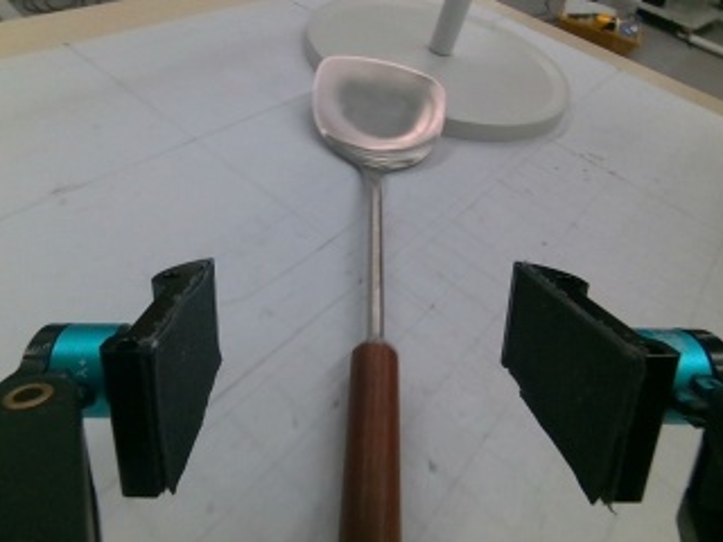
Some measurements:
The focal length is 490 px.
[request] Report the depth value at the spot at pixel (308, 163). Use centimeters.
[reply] about 27 centimeters
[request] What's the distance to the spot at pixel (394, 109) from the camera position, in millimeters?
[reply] about 309 millimeters
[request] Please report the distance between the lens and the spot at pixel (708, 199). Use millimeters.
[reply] about 346 millimeters
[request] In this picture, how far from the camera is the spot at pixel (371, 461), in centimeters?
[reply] about 15 centimeters
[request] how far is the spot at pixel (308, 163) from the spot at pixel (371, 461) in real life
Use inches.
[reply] about 7 inches
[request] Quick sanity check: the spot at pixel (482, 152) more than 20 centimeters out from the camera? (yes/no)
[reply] yes
